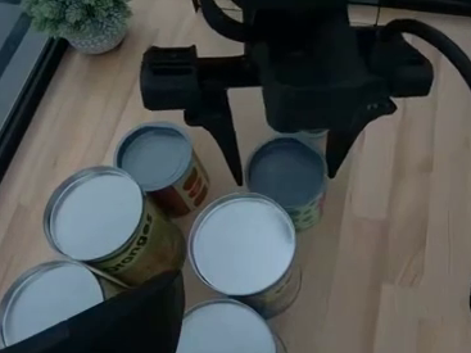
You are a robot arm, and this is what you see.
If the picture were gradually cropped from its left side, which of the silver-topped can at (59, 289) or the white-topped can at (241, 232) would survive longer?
the white-topped can
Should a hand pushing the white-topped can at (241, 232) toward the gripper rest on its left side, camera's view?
yes
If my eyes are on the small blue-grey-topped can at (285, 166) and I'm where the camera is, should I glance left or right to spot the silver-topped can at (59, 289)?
left
